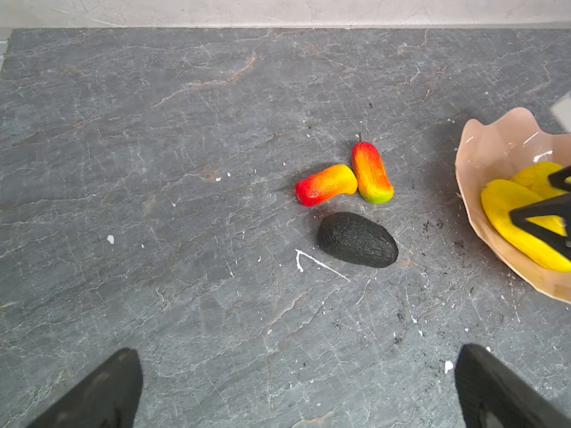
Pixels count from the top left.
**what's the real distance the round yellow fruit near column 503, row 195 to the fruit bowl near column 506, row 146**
about 11.0 cm

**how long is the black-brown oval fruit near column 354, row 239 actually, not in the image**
about 9.0 cm

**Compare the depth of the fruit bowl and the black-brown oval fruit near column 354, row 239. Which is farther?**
the fruit bowl

